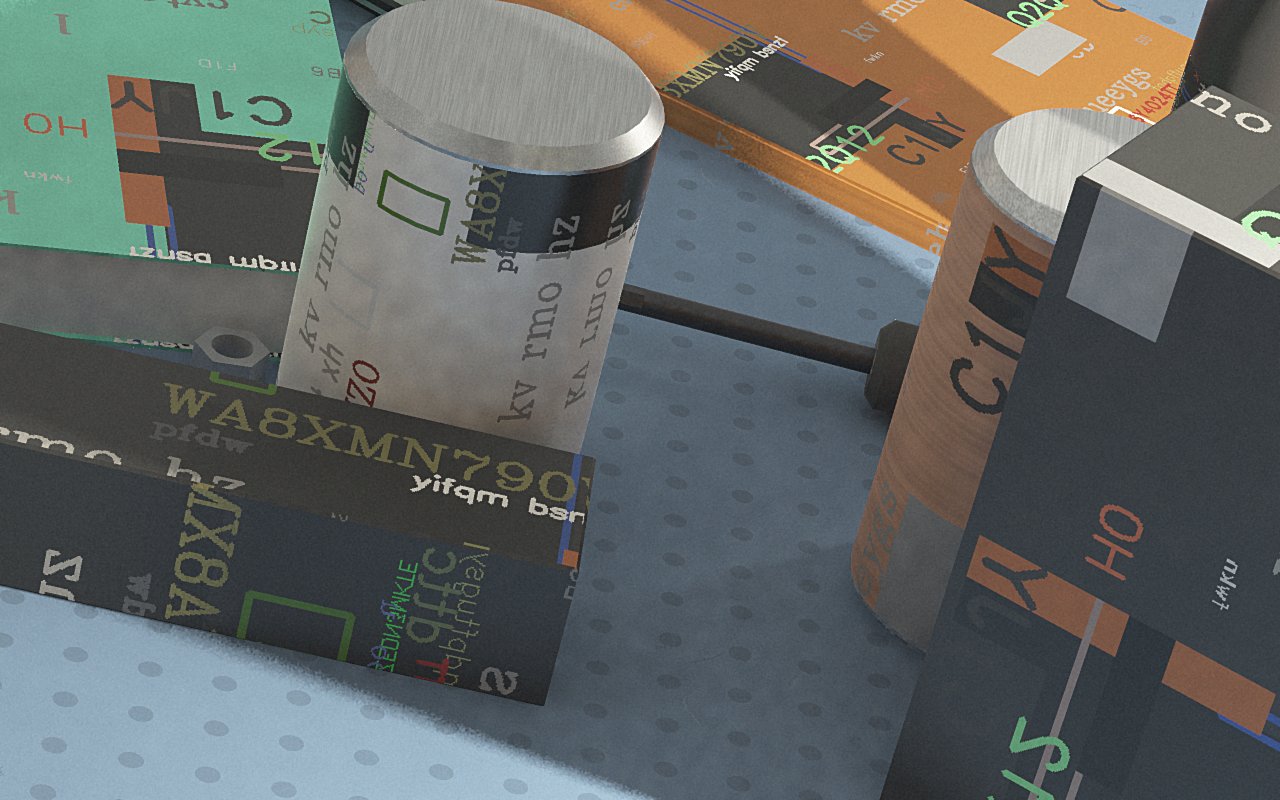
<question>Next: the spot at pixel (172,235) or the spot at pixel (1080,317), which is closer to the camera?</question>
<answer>Weighing the spot at pixel (172,235) against the spot at pixel (1080,317) for camera distance, the nearer is the spot at pixel (1080,317).</answer>
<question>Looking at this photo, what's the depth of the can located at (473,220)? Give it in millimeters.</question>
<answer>The depth of the can located at (473,220) is 956 millimetres.</answer>
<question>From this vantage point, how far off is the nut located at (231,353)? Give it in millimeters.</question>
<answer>The nut located at (231,353) appears at a camera distance of 1053 millimetres.</answer>
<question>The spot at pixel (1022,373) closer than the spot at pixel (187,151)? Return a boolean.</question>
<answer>true</answer>
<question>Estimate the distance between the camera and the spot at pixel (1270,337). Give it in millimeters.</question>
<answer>Looking through the camera, the spot at pixel (1270,337) is about 865 millimetres away.</answer>
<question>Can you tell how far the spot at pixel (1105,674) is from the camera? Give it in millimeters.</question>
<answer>From the lens, the spot at pixel (1105,674) is about 916 millimetres away.</answer>
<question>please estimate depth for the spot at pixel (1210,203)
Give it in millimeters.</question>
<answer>The z-distance from the camera to the spot at pixel (1210,203) is 878 millimetres.</answer>
